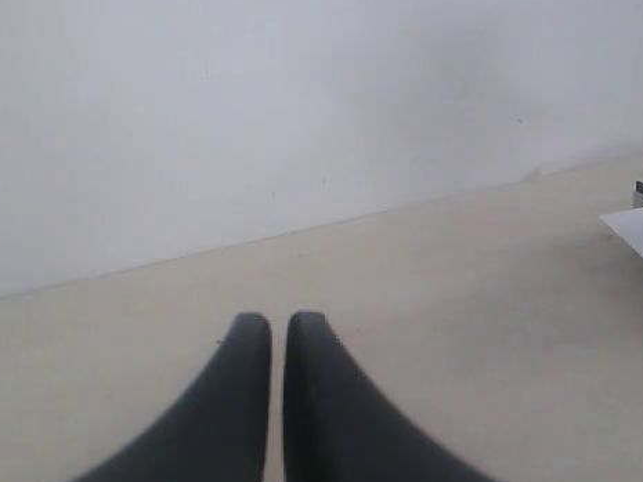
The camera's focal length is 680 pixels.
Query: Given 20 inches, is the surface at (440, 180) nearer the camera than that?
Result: No.
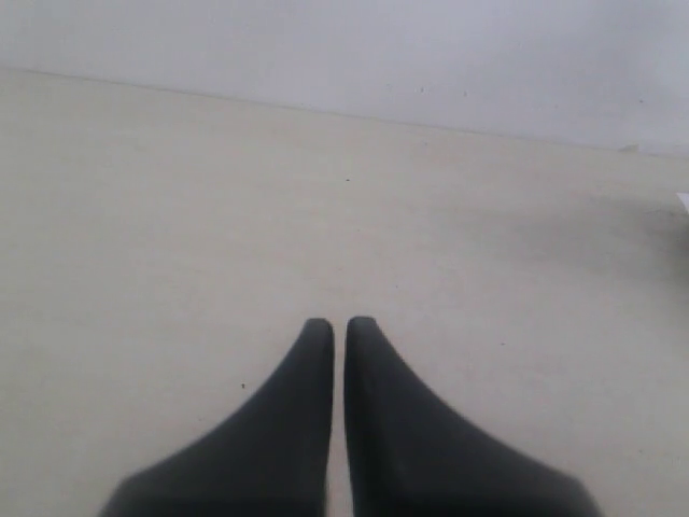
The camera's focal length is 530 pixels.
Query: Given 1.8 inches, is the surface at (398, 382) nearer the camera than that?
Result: No.
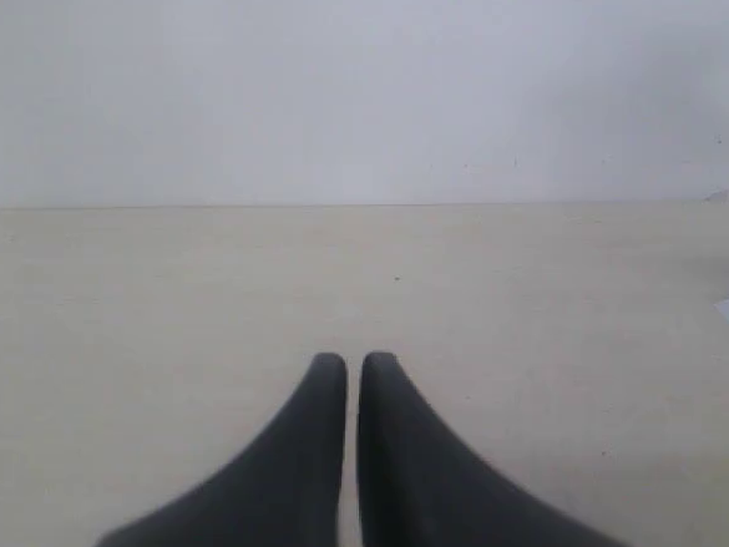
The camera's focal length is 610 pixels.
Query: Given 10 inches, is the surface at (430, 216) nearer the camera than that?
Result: No.
